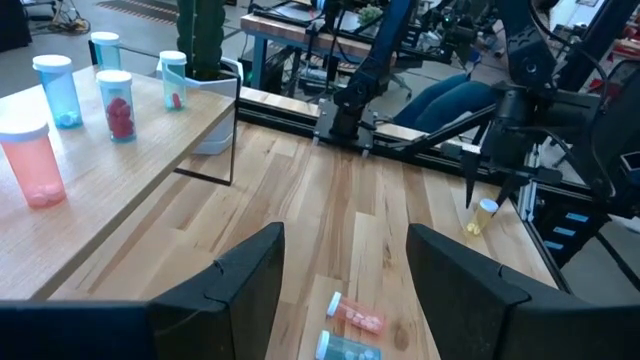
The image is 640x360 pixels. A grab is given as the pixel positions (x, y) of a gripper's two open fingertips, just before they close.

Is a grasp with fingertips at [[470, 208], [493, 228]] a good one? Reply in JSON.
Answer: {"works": true}

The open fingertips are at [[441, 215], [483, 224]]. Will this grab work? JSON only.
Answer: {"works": false, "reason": "finger_hits_object"}

